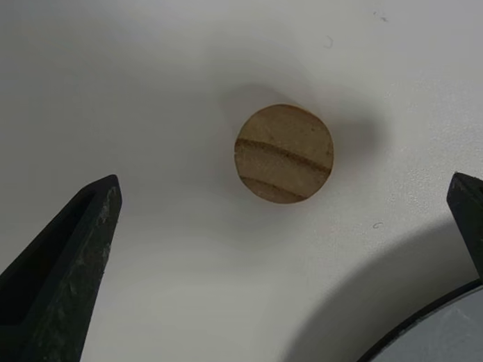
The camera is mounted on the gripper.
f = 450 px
To grasp the nugget, the gripper must open about 34 mm.
